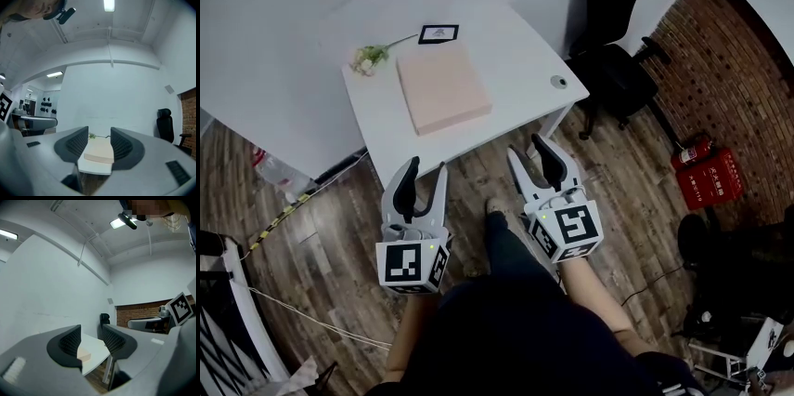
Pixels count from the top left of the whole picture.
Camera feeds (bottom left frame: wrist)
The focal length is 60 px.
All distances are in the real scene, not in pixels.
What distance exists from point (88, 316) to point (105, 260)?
215.8 centimetres

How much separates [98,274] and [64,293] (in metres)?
1.098

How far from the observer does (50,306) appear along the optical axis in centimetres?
58.2

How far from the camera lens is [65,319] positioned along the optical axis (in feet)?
2.332

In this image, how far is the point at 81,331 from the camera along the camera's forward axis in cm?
89.9

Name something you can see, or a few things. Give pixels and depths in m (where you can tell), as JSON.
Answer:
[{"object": "slab", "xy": [84, 354]}, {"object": "table", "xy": [97, 347], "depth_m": 0.519}]

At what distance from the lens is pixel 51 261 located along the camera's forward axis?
1.972 feet

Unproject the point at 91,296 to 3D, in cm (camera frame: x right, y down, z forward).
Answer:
(-13.8, -3.0, 125.4)

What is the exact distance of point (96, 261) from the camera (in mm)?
1554

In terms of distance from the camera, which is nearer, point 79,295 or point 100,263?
point 79,295

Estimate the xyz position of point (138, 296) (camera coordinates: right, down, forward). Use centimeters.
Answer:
(120.4, -4.7, 156.0)

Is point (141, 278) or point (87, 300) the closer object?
point (87, 300)

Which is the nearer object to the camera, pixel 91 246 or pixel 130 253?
pixel 91 246

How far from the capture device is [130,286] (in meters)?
1.763

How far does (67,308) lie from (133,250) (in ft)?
8.999

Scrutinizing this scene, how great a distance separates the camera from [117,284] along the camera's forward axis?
2042mm

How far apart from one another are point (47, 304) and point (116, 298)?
6.027ft

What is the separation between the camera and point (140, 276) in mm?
1633
